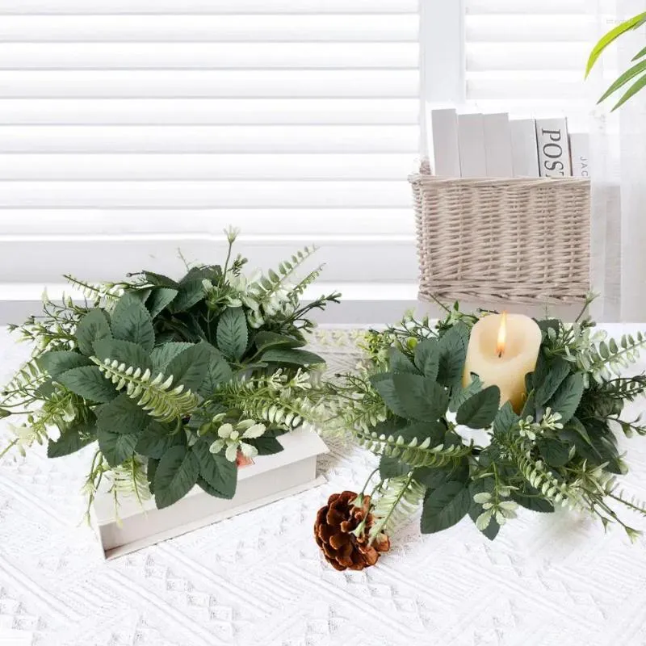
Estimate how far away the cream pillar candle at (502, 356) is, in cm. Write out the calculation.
Edge pixels: (522, 314), (500, 404)
Real size ≈ 7.4 cm
Size in the image = √((522 - 500)² + (404 - 314)²) = 93 px
Focal length ≈ 780 px
Depth = focal length · real size / size in the image = 780 · 7.4 / 93 = 62.1 cm
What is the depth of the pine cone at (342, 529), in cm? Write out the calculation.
Edge pixels: (331, 494), (365, 568)
Real size ≈ 5.9 cm
Size in the image = √((365 - 331)² + (568 - 494)²) = 81 px
Depth = focal length · real size / size in the image = 780 · 5.9 / 81 = 56.8 cm
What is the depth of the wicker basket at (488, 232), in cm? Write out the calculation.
Edge pixels: (415, 232), (590, 232)
Real size ≈ 34.0 cm
Size in the image = 590 - 415 = 175 px
Depth = focal length · real size / size in the image = 780 · 34.0 / 175 = 151.5 cm
